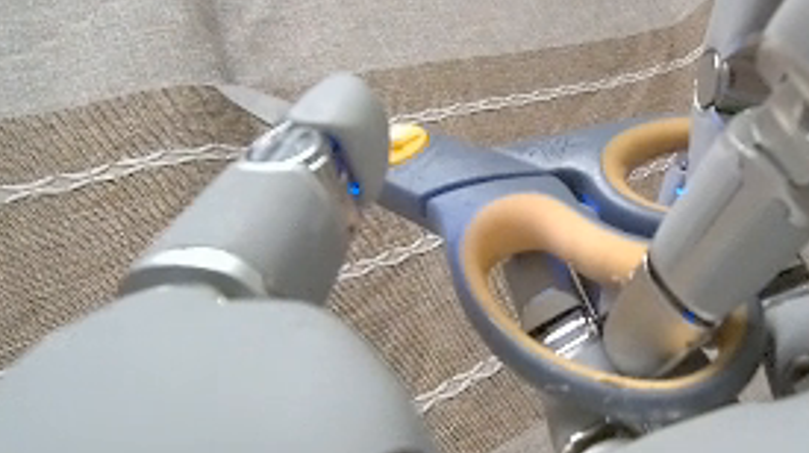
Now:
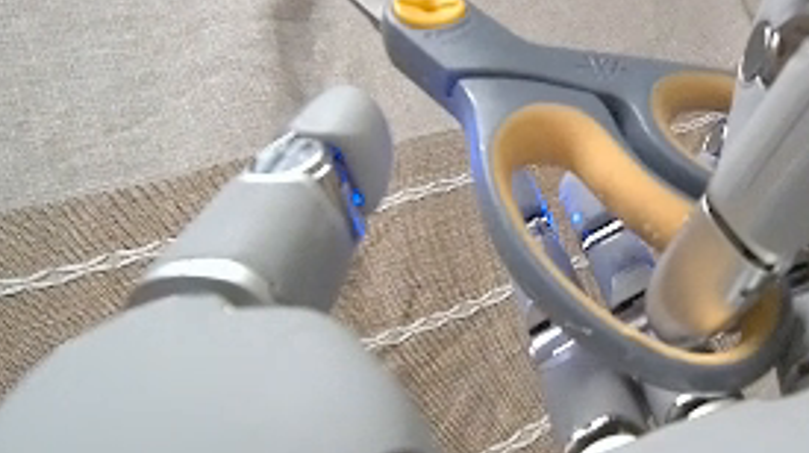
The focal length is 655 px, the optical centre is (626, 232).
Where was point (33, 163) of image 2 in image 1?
out of view
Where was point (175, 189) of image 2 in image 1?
[69, 121]
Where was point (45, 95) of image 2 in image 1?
out of view
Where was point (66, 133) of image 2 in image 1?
out of view
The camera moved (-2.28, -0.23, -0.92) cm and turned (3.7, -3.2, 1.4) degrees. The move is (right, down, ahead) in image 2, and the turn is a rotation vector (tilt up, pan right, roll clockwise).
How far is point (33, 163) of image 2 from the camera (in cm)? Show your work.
Same point in image 1: out of view, so can't triangulate
Depth by eye: about 44.6 cm
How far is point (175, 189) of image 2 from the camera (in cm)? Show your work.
Same point in image 1: (69, 121)
Lens distortion: small, but non-square pixels can throw off triangulation
Depth by eye: about 47.2 cm
